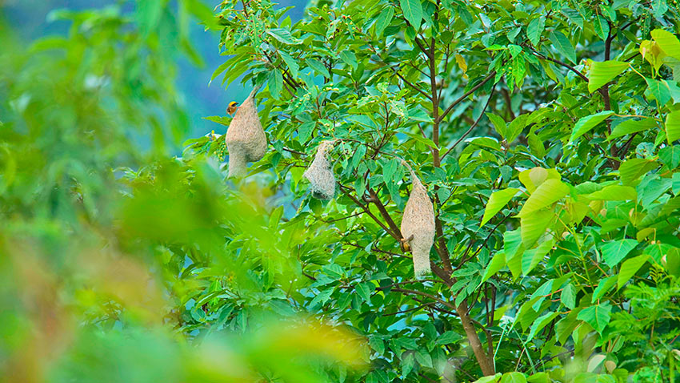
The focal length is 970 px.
The camera sees the tree branch at (473, 125) at a depth of 12 ft.
The camera sees the green leaf at (544, 196) at a depth of 8 ft.
The camera sees point (81, 277) at a depth of 5 ft.
The camera sees the large green leaf at (614, 193) at a depth of 8 ft.
The camera sees point (4, 54) at a depth of 5 ft.
The camera sees point (566, 206) at a depth of 8 ft.
In camera coordinates, point (45, 99) has a depth of 5 ft.
The direct distance between the tree branch at (473, 125) and the large green leaf at (614, 193) works out to 4 ft.
